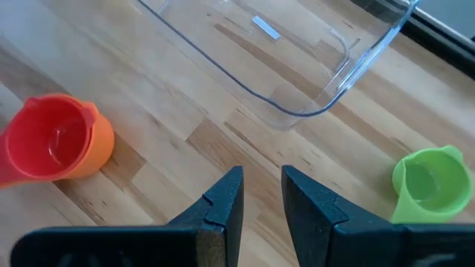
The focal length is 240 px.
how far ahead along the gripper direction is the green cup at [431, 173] 13.7 cm along the approach axis.
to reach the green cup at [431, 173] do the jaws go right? yes
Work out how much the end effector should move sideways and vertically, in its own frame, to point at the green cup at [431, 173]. Go 20.0 cm to the right and 7.9 cm down.
